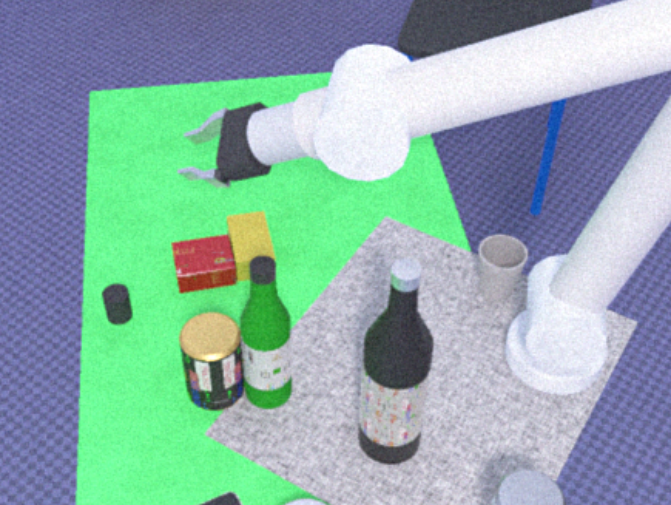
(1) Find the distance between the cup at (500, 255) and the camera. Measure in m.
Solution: 1.37
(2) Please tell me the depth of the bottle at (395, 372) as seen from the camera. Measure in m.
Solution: 1.05
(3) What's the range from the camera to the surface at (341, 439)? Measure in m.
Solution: 1.20
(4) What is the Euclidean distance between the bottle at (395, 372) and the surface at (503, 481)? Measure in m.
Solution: 0.16
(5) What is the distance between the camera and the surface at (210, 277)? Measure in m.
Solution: 1.36
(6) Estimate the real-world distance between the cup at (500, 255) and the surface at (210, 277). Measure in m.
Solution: 0.40
